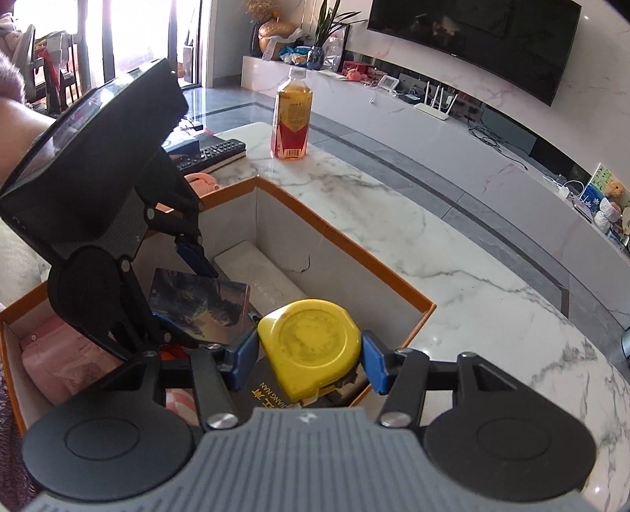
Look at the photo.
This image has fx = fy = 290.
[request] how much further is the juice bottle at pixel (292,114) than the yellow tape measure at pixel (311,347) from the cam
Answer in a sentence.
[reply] The depth of the juice bottle at pixel (292,114) minus the depth of the yellow tape measure at pixel (311,347) comes out to 35.8 cm.
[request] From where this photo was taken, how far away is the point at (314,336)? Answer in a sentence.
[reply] The distance from the camera to the point at (314,336) is 12.5 cm.
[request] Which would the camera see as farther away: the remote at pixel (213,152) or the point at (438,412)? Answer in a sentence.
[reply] Between the remote at pixel (213,152) and the point at (438,412), the object deeper in the scene is the remote at pixel (213,152).
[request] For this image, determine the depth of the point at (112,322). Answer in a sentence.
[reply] The point at (112,322) has a depth from the camera of 14.4 cm.
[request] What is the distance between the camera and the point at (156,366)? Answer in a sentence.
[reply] In this image, the depth of the point at (156,366) is roughly 7.6 cm.
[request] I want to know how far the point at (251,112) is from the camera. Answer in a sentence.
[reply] The z-distance from the camera to the point at (251,112) is 180.4 cm.
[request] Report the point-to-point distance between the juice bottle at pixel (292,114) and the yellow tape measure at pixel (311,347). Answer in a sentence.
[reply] The straight-line distance between the juice bottle at pixel (292,114) and the yellow tape measure at pixel (311,347) is 47.1 cm.
